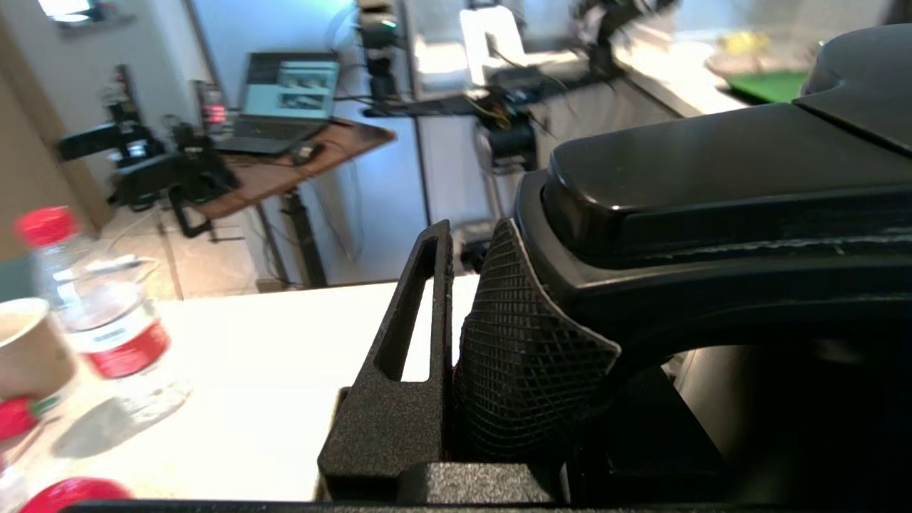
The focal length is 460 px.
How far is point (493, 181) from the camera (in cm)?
135.9
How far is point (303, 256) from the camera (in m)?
1.48
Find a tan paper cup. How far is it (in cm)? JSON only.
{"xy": [36, 362], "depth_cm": 43.3}
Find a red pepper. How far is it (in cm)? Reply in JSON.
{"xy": [17, 408], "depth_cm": 42.4}
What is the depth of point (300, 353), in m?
0.50
